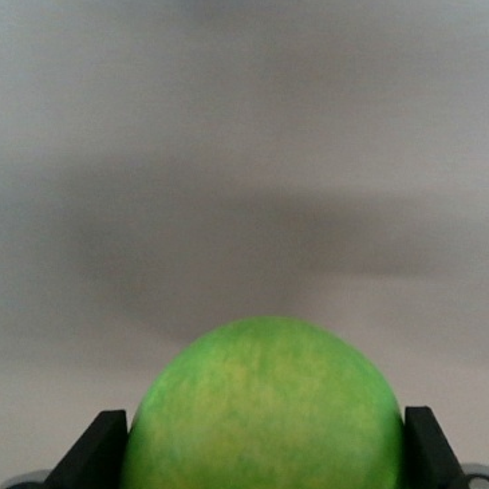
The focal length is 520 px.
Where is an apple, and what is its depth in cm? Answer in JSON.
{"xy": [265, 434], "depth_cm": 11.9}
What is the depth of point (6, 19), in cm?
20.3
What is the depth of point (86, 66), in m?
0.21
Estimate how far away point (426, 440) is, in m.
0.13
